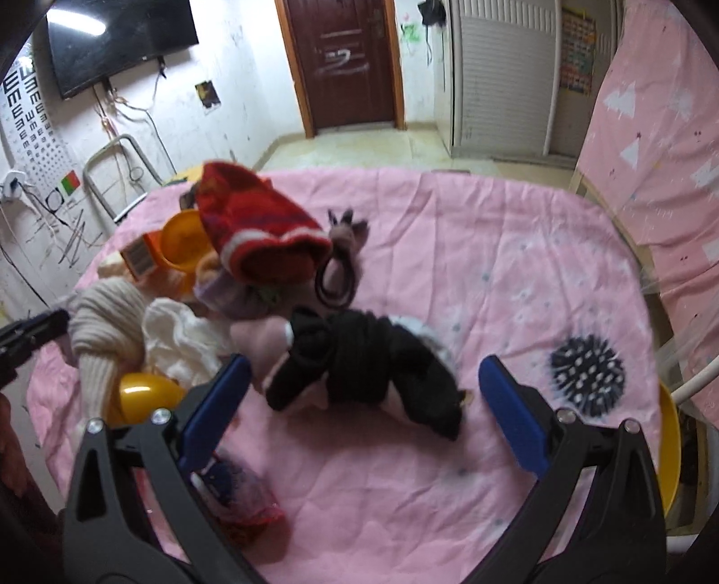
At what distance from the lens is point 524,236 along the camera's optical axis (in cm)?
16.6

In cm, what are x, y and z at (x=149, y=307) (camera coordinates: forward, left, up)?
(12.5, 12.5, -1.4)

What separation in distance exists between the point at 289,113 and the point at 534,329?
8.716 ft

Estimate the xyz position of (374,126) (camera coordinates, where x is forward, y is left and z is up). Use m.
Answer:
(2.226, -0.094, 1.421)

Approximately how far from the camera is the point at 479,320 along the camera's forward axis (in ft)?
0.445

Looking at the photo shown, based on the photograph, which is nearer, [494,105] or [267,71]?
[494,105]

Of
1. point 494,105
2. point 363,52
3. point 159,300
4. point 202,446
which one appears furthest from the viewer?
point 363,52

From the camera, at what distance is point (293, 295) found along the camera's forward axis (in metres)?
0.155

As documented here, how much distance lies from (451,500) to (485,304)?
0.333ft

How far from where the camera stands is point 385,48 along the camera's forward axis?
5.423 feet

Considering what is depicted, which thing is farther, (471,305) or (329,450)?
(471,305)

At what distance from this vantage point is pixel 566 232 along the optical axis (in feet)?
0.531

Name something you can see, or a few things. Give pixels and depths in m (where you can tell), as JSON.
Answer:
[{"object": "black spiky ball", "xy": [589, 375], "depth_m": 0.104}, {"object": "red knit hat", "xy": [256, 225]}, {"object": "red shiny wrapper", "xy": [247, 503], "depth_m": 0.076}, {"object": "yellow bin", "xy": [670, 458]}]

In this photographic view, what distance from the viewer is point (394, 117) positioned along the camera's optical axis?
7.083 feet

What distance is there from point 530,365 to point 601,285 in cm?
8.6

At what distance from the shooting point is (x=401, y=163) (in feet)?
5.819

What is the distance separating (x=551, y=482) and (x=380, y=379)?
0.226 feet

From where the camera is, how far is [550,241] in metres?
0.160
